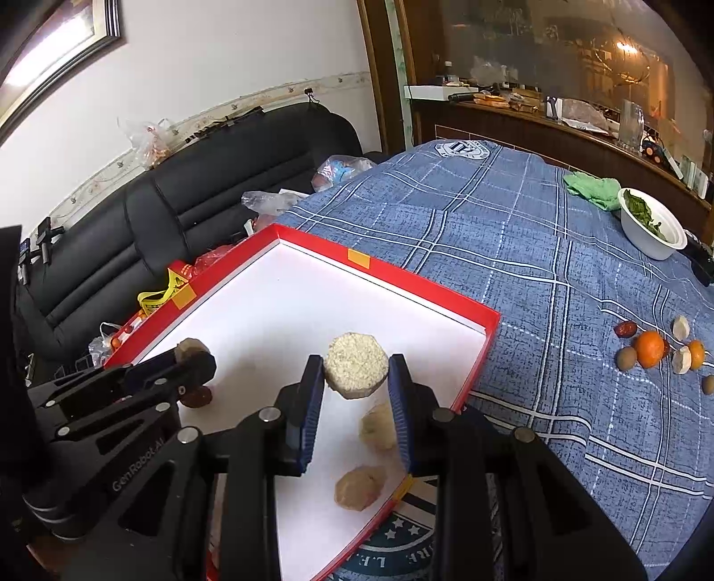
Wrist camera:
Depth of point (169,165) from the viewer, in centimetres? roughly 77.0 cm
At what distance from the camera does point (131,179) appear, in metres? roughly 0.772 m
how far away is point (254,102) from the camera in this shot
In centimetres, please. roughly 94.1 cm
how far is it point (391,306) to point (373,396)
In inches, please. roughly 3.1 in
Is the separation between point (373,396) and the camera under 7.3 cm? no
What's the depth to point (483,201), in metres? roughly 0.336 m
